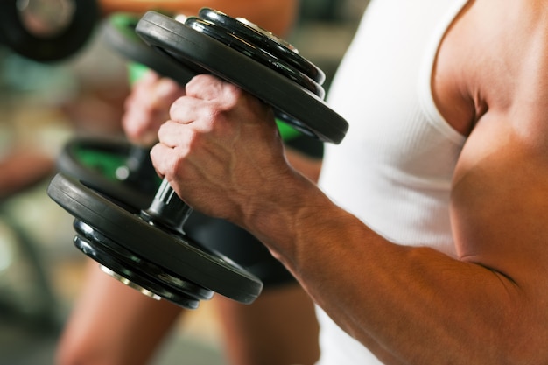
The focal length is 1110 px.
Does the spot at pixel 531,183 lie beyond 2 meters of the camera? no
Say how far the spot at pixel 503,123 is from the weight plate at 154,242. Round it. 0.31 meters
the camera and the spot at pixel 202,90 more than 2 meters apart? no
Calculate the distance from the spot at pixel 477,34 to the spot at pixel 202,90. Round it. 0.24 meters
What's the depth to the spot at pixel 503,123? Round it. 0.94 meters
